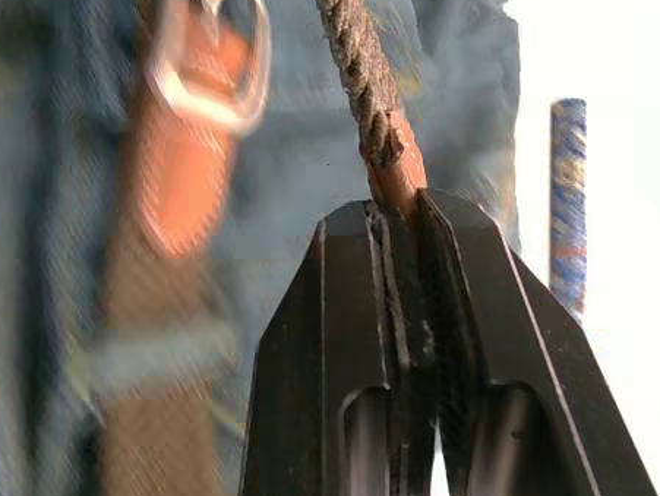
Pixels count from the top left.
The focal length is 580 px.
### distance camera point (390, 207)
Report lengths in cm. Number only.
8.7

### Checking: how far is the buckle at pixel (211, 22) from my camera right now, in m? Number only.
0.144

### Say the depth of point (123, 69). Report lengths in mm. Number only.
131

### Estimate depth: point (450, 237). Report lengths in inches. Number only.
2.8

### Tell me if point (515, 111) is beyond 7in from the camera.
yes

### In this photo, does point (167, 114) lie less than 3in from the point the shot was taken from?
no

